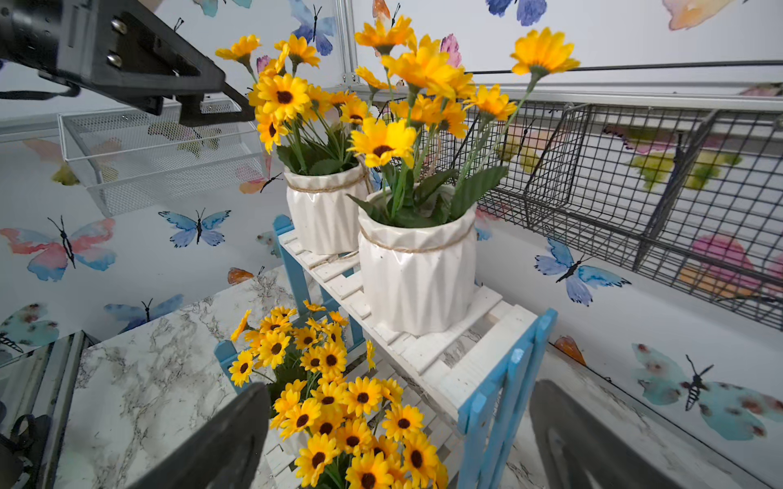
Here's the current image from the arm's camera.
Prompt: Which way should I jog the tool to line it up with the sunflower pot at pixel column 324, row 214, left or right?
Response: That's left.

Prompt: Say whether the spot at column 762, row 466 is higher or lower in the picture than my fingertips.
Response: The spot at column 762, row 466 is lower in the picture.

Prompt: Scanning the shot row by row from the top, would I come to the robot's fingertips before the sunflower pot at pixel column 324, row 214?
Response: No.

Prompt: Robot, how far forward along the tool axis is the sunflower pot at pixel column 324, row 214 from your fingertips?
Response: I'd say 0.19 m.

